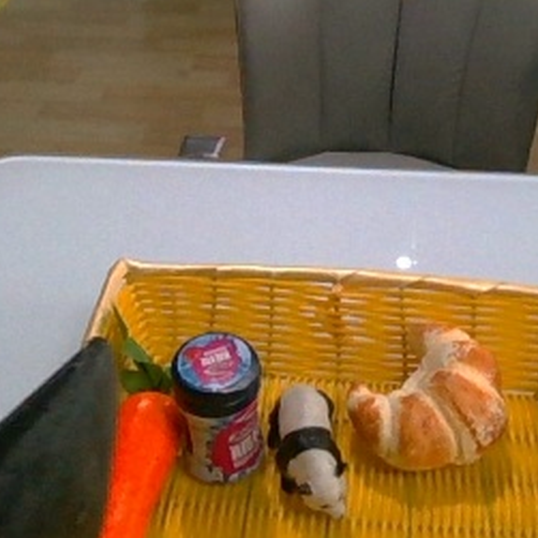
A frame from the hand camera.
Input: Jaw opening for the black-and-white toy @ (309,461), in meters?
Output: approximately 0.033 meters
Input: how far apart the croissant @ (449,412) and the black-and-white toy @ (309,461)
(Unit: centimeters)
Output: approximately 8.4 centimeters
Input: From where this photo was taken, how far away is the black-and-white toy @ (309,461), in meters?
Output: approximately 0.455 meters
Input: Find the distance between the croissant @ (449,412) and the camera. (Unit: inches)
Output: approximately 18.8 inches
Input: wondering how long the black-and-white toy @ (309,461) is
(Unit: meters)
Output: approximately 0.072 meters
